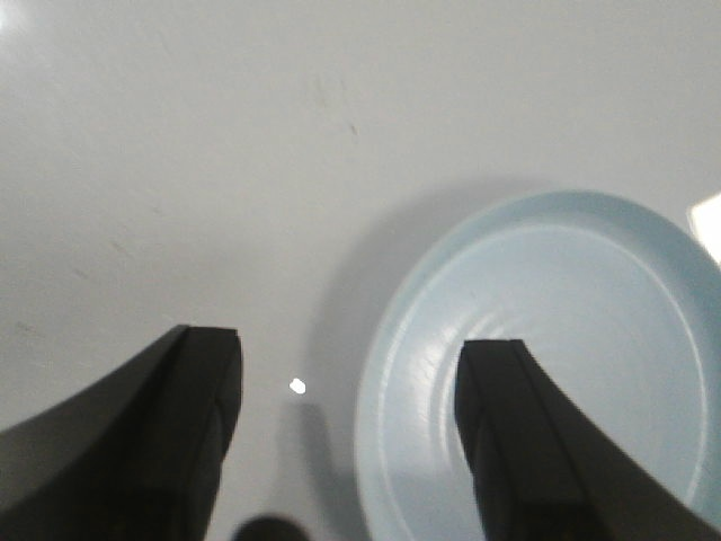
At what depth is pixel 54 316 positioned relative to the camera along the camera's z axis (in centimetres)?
18.7

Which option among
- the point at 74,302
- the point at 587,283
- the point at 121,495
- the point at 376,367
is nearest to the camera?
the point at 121,495

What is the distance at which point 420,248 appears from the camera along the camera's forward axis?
22.1cm

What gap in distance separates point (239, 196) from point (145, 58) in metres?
0.06

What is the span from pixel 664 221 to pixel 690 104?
6.1cm

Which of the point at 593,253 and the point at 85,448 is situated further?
the point at 593,253

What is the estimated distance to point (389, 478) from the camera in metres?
0.21

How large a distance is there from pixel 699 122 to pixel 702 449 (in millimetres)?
152

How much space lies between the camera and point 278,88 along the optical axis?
208 mm

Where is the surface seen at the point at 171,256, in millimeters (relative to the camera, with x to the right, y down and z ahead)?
(-68, 4, 197)

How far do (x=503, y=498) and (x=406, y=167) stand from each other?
15.7cm

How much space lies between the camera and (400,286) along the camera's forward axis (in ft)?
0.70

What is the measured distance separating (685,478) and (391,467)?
14.1cm

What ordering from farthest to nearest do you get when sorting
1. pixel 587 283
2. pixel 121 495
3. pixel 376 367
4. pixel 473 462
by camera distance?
pixel 587 283, pixel 376 367, pixel 473 462, pixel 121 495

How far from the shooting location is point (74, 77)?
0.618 ft

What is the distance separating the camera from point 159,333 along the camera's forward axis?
7.73 inches

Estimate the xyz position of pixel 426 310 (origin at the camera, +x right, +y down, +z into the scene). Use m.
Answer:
(0.026, 0.026, 0.220)

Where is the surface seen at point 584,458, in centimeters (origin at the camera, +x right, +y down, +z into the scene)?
(3.2, 3.0, 7.9)

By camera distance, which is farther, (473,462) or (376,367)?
(376,367)

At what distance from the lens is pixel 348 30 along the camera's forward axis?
0.705 feet

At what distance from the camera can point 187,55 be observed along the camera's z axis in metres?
0.20

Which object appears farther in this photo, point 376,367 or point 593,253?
point 593,253

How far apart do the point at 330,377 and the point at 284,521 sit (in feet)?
0.18
